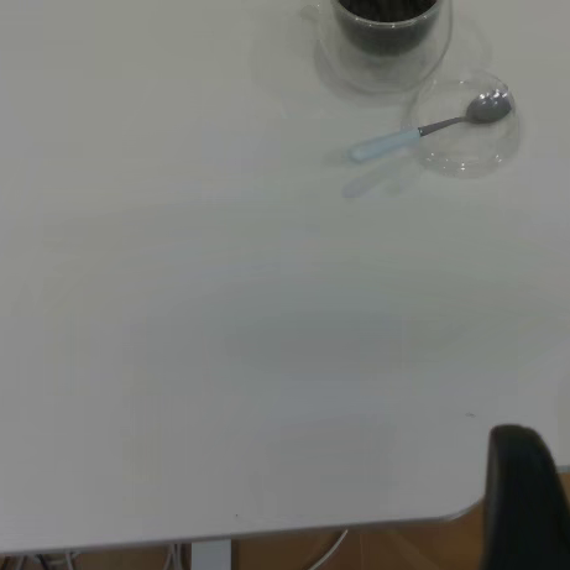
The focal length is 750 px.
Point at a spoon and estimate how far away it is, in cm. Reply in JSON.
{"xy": [487, 108], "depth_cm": 57.7}
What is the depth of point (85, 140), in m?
0.569
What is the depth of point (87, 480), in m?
0.466
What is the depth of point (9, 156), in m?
0.562
